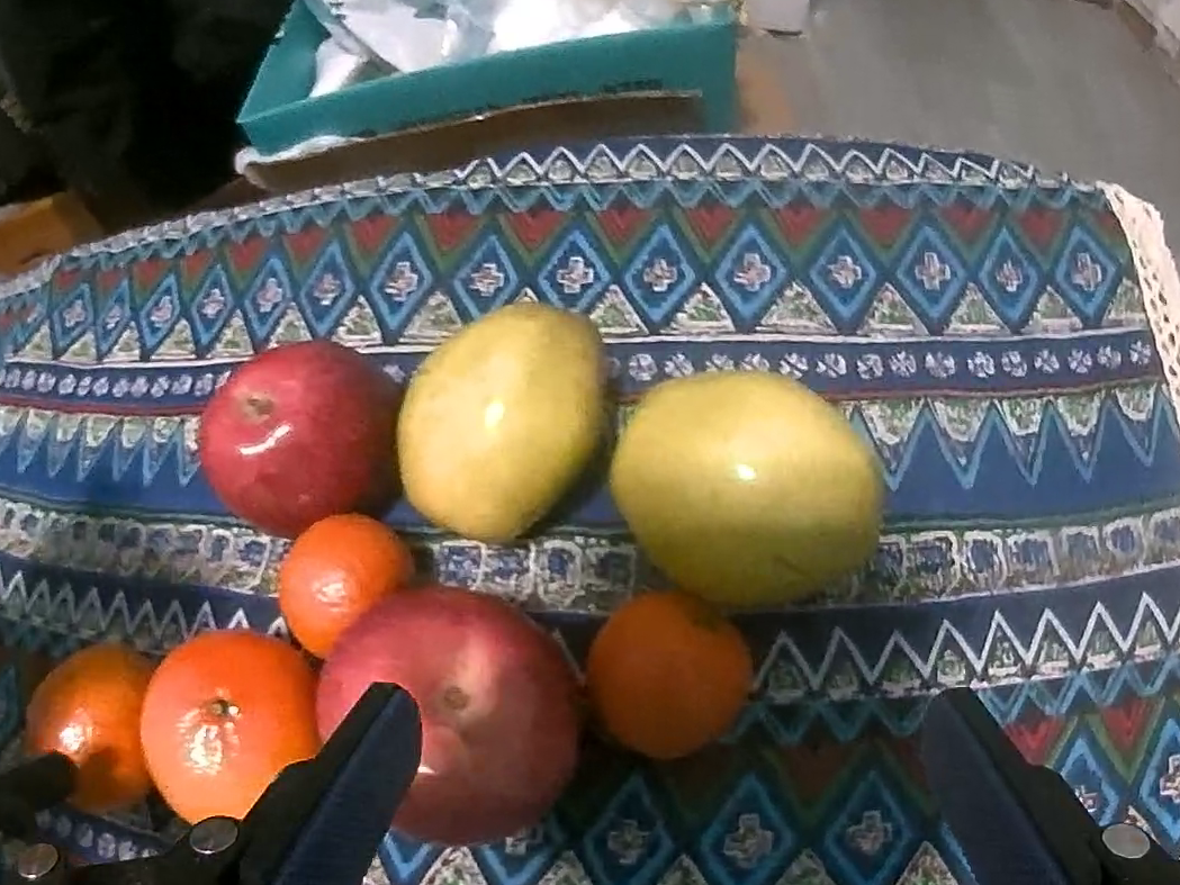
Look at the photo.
### I want to know how far the tangerine at (348, 561) is from the orange at (666, 664). Measure in centimeters.
Straight line: 10.0 centimeters.

### check: width of the orange at (666, 664) < 2.1 centimeters?
Nope.

### Can you tell how far the orange at (666, 664) is from the camera, in centimeters?
Estimated at 17.7 centimeters.

